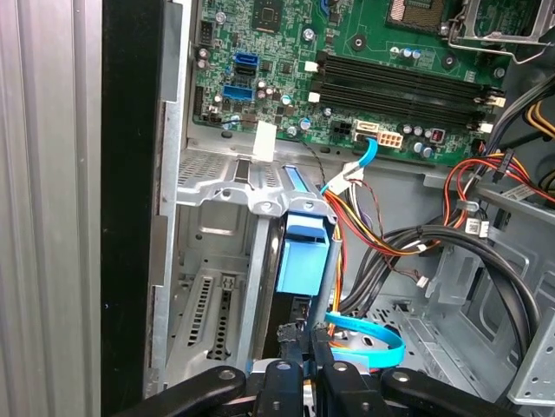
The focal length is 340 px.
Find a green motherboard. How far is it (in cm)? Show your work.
Position in the image: (392, 35)
Edge pixels: (198, 61), (499, 86)
Span in the image = √((499 - 198)² + (86 - 61)²) = 302 px
Real span ≈ 24.1 cm
Depth = focal length · real span / span in the image = 340 · 24.1 / 302 = 27.1 cm
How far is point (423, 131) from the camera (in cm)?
28.0
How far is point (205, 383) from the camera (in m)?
0.099
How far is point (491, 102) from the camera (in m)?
0.267
